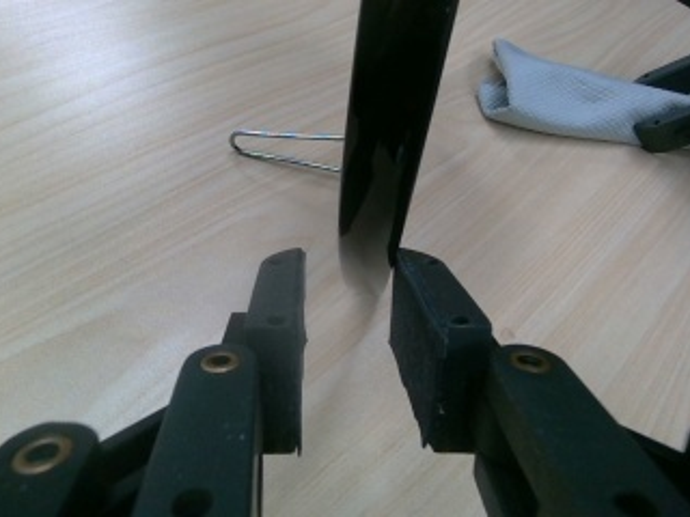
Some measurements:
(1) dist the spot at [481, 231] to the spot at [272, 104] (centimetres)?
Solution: About 12.7 centimetres.
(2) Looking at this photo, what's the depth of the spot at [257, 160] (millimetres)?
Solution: About 225 millimetres.
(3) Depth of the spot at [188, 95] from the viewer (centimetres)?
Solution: About 23.6 centimetres.
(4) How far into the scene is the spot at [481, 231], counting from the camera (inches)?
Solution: About 9.2 inches.
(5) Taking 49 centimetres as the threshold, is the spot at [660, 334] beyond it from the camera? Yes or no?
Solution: No.
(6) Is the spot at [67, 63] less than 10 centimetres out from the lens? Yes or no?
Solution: No.
